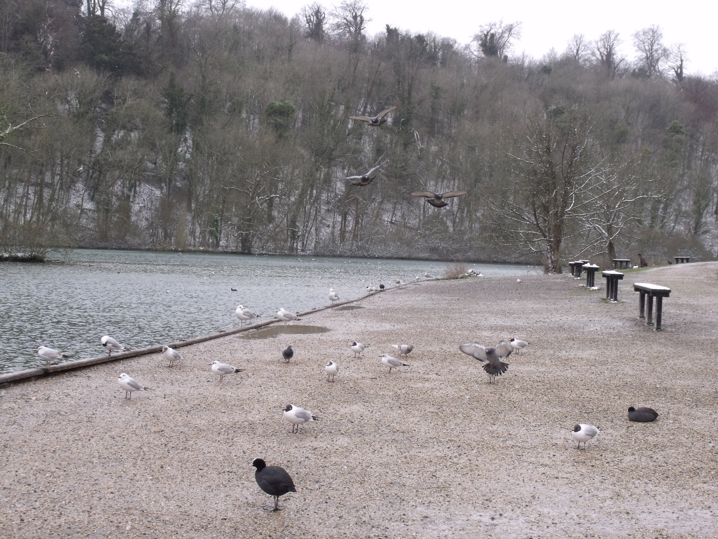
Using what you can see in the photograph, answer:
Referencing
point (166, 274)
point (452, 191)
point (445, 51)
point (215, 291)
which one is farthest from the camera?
point (445, 51)

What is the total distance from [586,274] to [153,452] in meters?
19.4

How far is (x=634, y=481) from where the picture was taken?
15.4 feet

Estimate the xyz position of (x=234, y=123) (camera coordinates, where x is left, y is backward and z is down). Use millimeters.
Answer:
(11233, -54656, -13119)

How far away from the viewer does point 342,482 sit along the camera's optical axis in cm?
463

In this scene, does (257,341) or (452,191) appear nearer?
(257,341)

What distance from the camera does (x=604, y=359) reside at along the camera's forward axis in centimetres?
917

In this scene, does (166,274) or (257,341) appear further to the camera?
(166,274)

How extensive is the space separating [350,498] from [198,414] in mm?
2523

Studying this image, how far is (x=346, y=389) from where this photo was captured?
7496 millimetres

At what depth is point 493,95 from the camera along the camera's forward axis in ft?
228

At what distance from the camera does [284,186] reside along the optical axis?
52.7 metres

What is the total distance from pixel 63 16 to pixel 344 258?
121ft

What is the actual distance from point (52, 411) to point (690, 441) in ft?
20.4

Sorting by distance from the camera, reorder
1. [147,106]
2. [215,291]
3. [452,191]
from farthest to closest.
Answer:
[147,106]
[215,291]
[452,191]

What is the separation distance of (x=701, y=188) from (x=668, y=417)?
6044cm

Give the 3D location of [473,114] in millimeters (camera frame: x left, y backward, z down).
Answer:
(-12507, -66438, -16970)

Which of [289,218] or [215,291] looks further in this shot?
[289,218]

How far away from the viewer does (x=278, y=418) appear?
622 centimetres

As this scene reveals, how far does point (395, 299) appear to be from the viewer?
19.5 m

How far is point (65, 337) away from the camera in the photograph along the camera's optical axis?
446 inches

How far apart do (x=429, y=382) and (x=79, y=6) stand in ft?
233

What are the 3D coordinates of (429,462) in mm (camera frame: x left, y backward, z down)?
(-585, -5066, 1613)
